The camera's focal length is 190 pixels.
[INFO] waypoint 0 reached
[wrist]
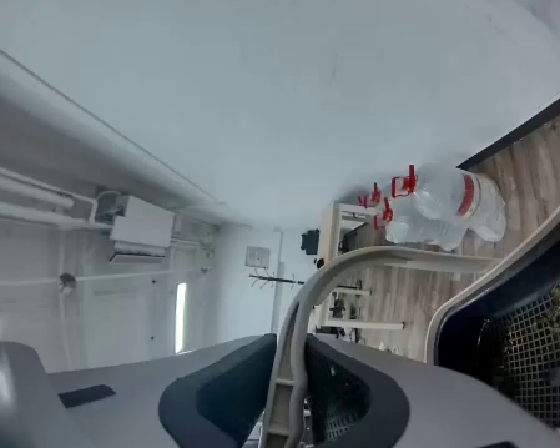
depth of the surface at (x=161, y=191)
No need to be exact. 1.8 m
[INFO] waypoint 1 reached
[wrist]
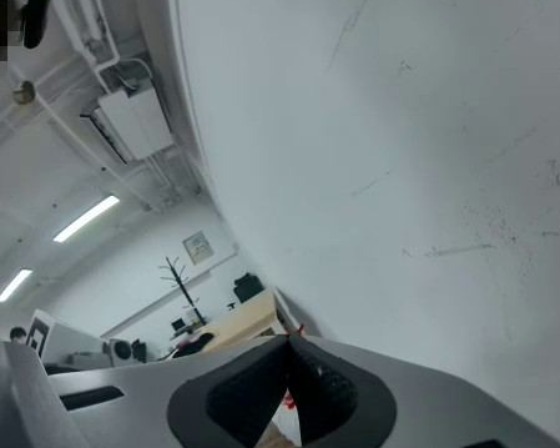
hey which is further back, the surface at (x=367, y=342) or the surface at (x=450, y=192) the surface at (x=367, y=342)
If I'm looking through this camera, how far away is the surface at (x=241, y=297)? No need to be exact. 2.9 m
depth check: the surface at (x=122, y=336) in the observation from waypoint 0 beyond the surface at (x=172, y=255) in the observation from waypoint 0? no
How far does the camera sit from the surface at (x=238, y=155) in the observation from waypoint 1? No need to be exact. 0.7 m
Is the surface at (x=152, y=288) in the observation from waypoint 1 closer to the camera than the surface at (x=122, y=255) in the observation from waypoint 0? no
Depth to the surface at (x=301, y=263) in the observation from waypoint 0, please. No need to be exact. 3.5 m
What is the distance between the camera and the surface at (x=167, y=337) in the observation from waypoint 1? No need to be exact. 2.5 m
